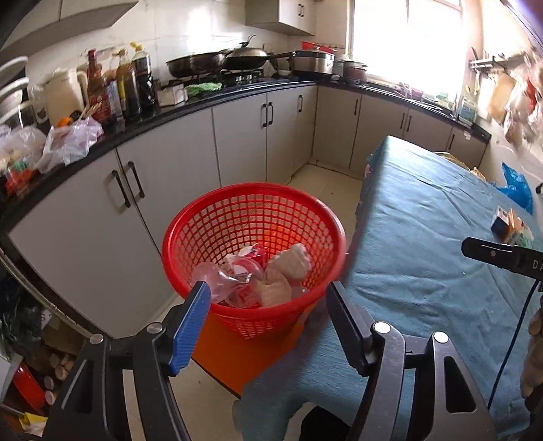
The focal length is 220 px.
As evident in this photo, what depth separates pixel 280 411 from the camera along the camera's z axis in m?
0.127

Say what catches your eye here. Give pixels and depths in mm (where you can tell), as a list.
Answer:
- red mesh basket [199, 240]
- black counter [199, 103]: 637 mm
- blue plastic bag [516, 186]

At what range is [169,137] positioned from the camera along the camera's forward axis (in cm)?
59.9

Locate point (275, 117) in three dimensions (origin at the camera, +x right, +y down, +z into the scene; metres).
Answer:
(0.024, -0.576, 1.116)

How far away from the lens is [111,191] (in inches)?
18.94

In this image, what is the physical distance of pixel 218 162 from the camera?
2.812ft

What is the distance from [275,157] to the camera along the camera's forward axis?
1293mm

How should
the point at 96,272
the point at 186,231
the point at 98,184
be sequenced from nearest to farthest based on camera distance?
the point at 186,231 → the point at 98,184 → the point at 96,272

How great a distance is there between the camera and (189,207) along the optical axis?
27.3 cm

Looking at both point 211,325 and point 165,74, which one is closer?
point 211,325

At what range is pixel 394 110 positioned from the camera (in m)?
1.248

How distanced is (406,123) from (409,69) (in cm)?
77.3

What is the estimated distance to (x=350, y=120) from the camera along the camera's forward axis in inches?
58.21

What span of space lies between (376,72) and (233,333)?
230.3 centimetres

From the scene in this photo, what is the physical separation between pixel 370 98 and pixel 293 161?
30.76 inches

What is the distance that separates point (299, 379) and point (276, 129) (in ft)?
4.012

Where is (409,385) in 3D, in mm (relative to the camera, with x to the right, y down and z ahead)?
(117, 136, 112)

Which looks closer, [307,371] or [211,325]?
[307,371]
